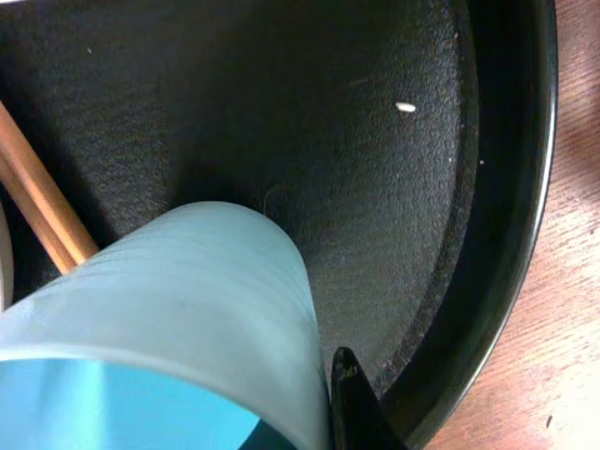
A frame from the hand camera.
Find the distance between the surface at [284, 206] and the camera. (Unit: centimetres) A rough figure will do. About 14 centimetres
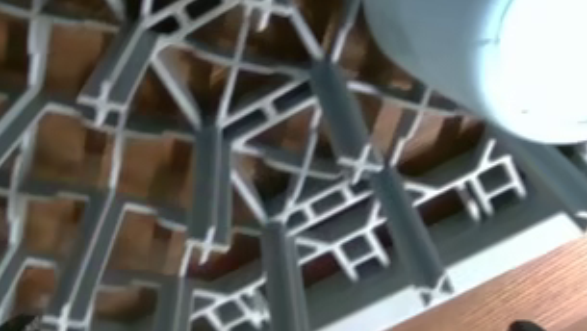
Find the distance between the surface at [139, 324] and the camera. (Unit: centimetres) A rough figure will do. About 31 centimetres
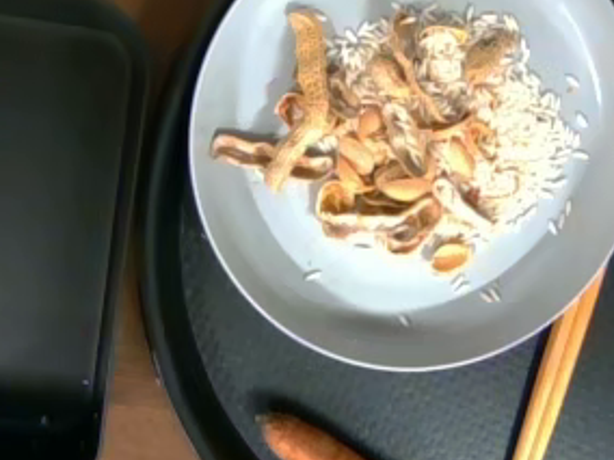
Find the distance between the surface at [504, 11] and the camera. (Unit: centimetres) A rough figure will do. About 28 centimetres
